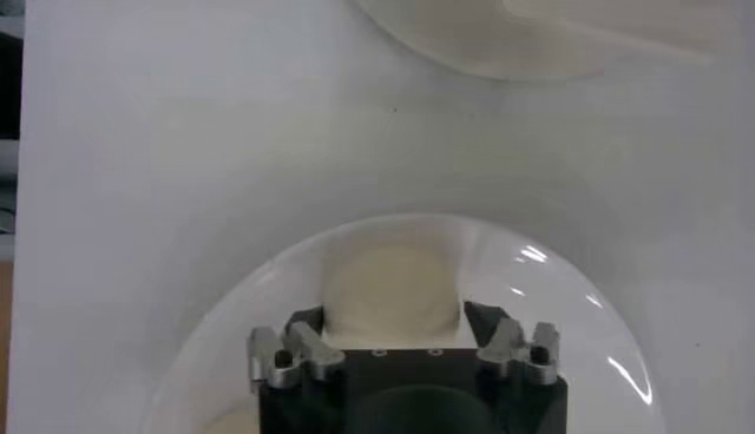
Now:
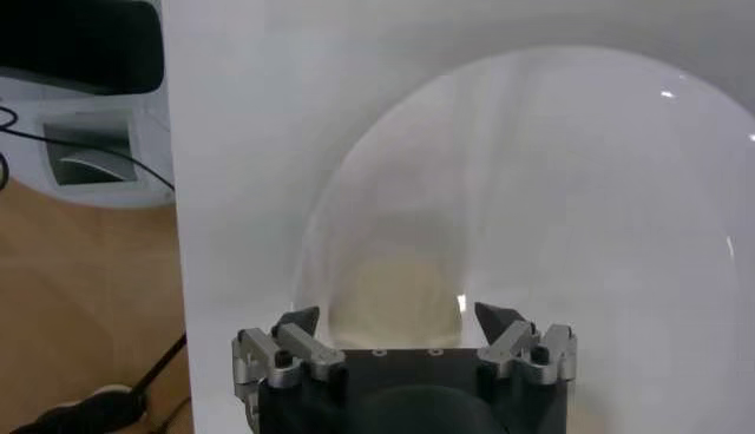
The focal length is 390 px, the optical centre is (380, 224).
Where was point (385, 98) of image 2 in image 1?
[262, 239]
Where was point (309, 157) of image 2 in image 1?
[177, 295]
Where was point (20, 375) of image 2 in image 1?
out of view
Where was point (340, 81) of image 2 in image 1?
[216, 219]
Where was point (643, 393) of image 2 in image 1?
out of view
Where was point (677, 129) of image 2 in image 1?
[537, 289]
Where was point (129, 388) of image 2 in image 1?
out of view
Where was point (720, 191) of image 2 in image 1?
[574, 346]
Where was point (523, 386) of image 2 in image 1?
on the gripper
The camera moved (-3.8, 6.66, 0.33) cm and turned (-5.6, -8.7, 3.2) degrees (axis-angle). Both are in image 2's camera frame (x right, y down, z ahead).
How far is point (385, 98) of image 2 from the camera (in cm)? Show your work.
In image 1: (262, 239)
Lens distortion: small
Without the rotation = (262, 239) rotated by (5.6, 8.7, -3.2) degrees = (324, 206)
Shift in y = 206 − 98 = 108 px
Pixels from centre = 206 − 224 = -18 px
Depth = (focal length × move down − pixels from centre × move ahead) ÷ shift = (390 × 6.66 − (-18) × 0.33) ÷ 108 = (2597.4 − (-5.94)) ÷ 108 = 2603.34 ÷ 108 = 24.1 cm
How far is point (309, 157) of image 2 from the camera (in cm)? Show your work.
In image 1: (177, 295)
Lens distortion: small
Without the rotation = (177, 295) rotated by (5.6, 8.7, -3.2) degrees = (252, 262)
Shift in y = 262 − 157 = 105 px
Pixels from centre = 262 − 224 = 38 px
Depth = (focal length × move down − pixels from centre × move ahead) ÷ shift = (390 × 6.66 − 38 × 0.33) ÷ 105 = (2597.4 − 12.54) ÷ 105 = 2584.86 ÷ 105 = 24.6 cm
